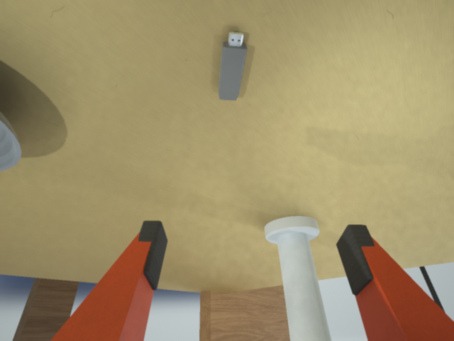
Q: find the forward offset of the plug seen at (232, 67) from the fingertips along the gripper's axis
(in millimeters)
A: 93 millimeters
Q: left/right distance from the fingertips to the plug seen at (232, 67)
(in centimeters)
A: left: 1.1 centimeters
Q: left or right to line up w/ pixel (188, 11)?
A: left
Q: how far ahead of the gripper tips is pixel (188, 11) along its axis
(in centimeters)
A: 9.1 centimeters
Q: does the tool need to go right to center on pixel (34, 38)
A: no
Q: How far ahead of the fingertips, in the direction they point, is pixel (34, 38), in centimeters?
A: 8.8 centimeters
